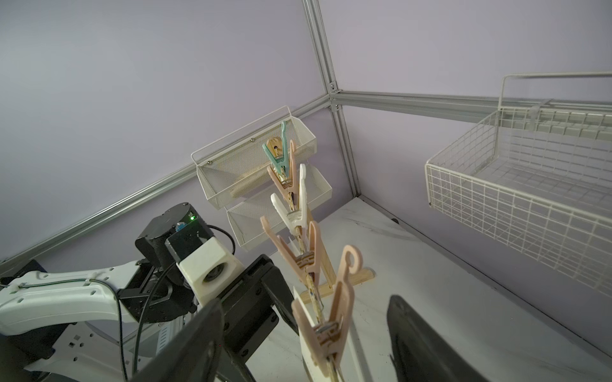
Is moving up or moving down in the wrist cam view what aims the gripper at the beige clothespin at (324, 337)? Camera frame says down.
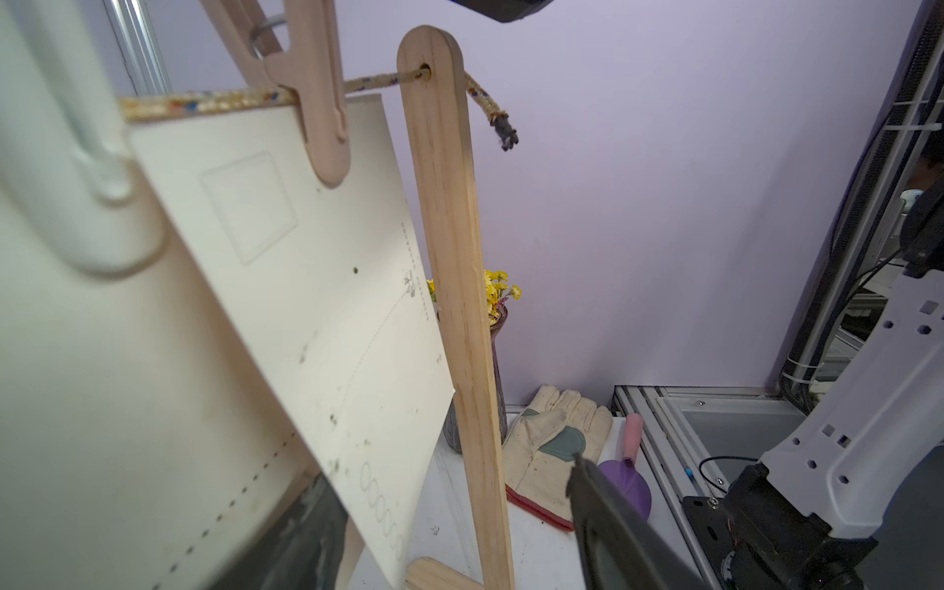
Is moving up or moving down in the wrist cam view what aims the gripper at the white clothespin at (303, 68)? Camera frame says up.
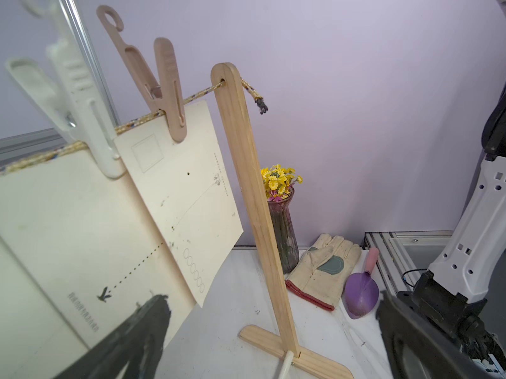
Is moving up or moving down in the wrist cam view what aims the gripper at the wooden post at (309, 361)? Camera frame says down.
